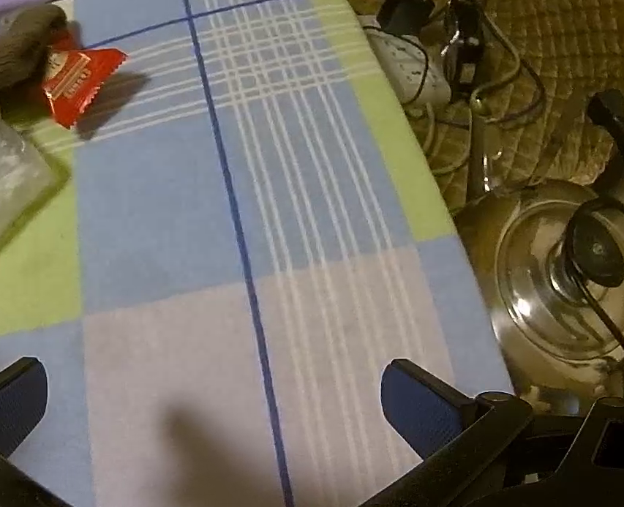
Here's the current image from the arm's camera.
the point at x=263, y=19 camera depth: 0.298 m
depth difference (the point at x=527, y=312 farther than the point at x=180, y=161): 0.128 m
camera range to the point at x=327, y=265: 0.232 m
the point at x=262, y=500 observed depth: 0.190 m
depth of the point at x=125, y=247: 0.238 m
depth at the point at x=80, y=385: 0.209 m
